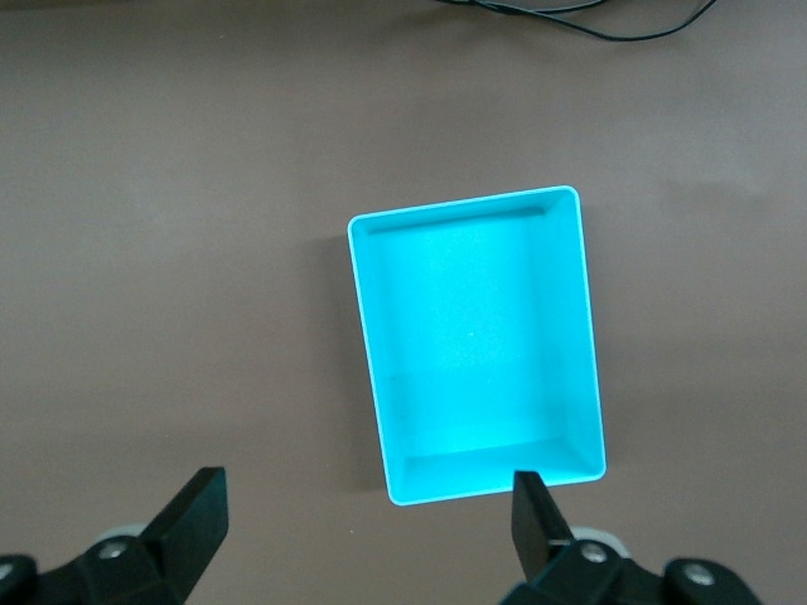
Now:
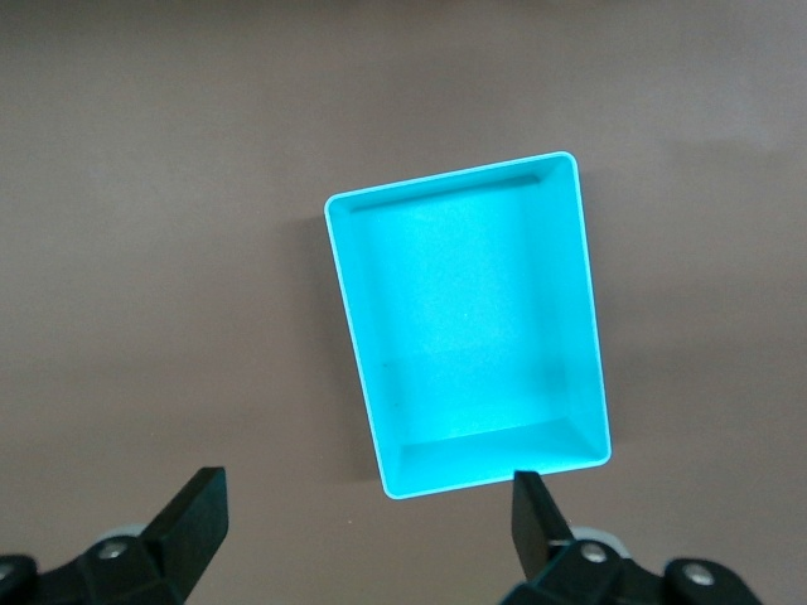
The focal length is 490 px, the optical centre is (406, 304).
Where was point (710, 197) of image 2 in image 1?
[701, 234]
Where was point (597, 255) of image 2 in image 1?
[596, 283]
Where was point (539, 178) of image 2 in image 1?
[543, 210]
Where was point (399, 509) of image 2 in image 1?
[403, 517]
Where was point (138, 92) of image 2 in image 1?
[180, 117]
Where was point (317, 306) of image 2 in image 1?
[333, 321]
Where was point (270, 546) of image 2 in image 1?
[274, 552]
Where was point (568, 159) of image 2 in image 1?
[571, 193]
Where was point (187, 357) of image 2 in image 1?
[207, 363]
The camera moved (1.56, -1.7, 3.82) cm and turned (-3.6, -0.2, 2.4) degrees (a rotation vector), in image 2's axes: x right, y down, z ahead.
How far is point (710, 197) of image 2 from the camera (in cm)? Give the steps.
In image 1: (701, 234)
Lens distortion: small
Without the rotation = (701, 234) rotated by (3.6, 0.2, -2.4) degrees = (703, 190)
Disparity in x = 703 - 710 = -7 px, too small to triangulate
Depth ~ 55.3 cm
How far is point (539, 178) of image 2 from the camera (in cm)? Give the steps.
In image 1: (543, 210)
Lens distortion: small
Without the rotation = (543, 210) rotated by (3.6, 0.2, -2.4) degrees = (542, 172)
Disparity in y = 172 - 178 = -6 px, too small to triangulate
Depth ~ 54.5 cm
